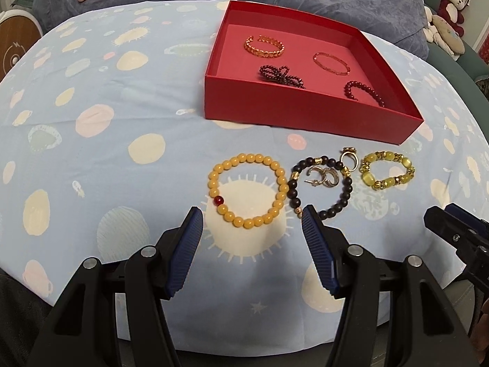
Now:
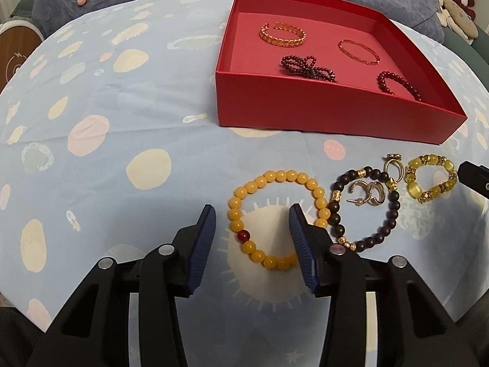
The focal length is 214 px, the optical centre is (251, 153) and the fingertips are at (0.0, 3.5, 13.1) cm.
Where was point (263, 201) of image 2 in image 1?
[235, 176]
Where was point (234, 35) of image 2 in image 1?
[222, 44]
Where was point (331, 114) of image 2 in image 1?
[294, 112]
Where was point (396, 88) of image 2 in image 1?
[361, 95]
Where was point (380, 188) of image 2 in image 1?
[334, 173]
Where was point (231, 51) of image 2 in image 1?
[219, 59]
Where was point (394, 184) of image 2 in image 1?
[348, 171]
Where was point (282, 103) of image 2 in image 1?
[254, 102]
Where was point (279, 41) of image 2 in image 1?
[260, 52]
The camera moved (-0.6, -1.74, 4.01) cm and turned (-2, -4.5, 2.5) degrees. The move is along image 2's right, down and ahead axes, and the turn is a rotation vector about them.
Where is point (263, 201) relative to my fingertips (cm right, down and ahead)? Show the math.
Same point in image 1: (235, 176)
Lens distortion: small
With the camera's turn undone = (235, 176) rotated by (2, 4.5, -2.5) degrees = (253, 169)
Disparity in y = 169 - 201 = -32 px
Pixels from centre = 169 - 153 = 16 px
Depth = (focal length * move down - pixels from centre * move ahead) / disparity = (214 * (-1.74) - 16 * 4.01) / (-32) = (-372.36 - 64.16) / (-32) = -436.52 / (-32) = 13.6 cm
Right of the camera: about 0.8 cm
Down from the camera: about 3.2 cm
From the fingertips = (right, down, depth) - fingertips = (0.8, 3.2, 13.6) - (0.0, 3.5, 13.1) = (0.8, -0.3, 0.5) cm
Between the fingers? maybe
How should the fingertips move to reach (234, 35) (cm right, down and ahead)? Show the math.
Same point in image 1: (222, 44)
Lens distortion: too large to triangulate
Depth by eye: about 22.5 cm
Right of the camera: about -2.0 cm
Down from the camera: about -14.0 cm
From the fingertips = (right, down, depth) - fingertips = (-2.0, -14.0, 22.5) - (0.0, 3.5, 13.1) = (-2.0, -17.5, 9.4) cm
Between the fingers? no
